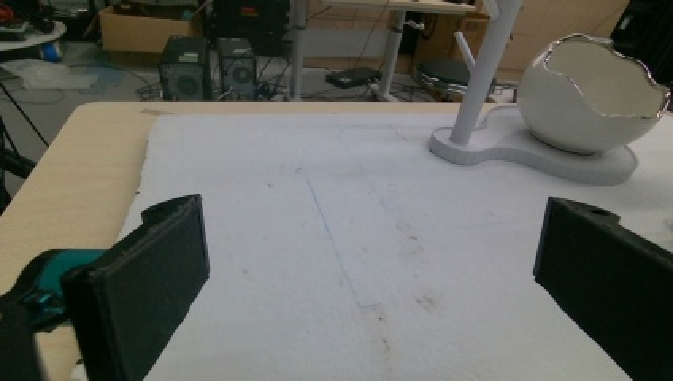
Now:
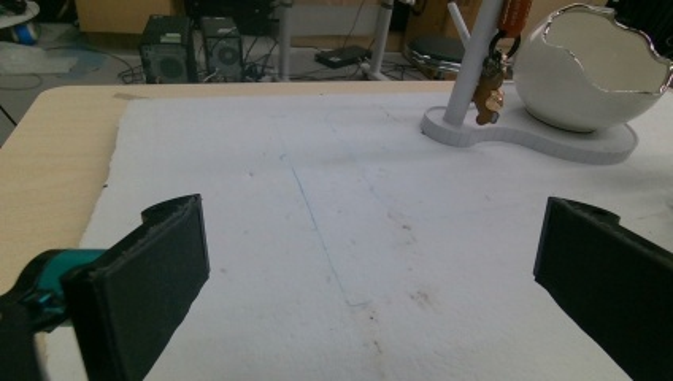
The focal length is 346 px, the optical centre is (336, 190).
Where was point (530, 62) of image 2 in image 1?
[533, 87]
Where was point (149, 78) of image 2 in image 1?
[167, 95]
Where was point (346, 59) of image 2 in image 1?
[356, 80]
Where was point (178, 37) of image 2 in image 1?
[196, 56]
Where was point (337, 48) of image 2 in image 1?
[347, 69]
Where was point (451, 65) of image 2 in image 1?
[458, 88]
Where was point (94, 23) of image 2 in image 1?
[116, 42]
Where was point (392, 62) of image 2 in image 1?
[401, 84]
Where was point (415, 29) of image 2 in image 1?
[424, 52]
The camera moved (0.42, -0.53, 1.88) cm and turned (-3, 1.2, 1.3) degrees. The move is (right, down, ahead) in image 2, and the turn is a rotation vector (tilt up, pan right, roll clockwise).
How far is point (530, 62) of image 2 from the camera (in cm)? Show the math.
Match in image 1: (533, 87)
Lens distortion: small
With the camera's turn undone = (533, 87) rotated by (3, -1.2, -1.3) degrees = (524, 64)
Disparity in x = 524 − 530 = -6 px, too small to triangulate
Depth ≈ 34.5 cm
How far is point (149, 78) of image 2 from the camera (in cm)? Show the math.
Match in image 1: (167, 95)
Lens distortion: small
With the camera's turn undone = (167, 95) rotated by (3, -1.2, -1.3) degrees = (153, 78)
Disparity in x = 153 − 149 = 4 px, too small to triangulate
Depth ≈ 132.7 cm
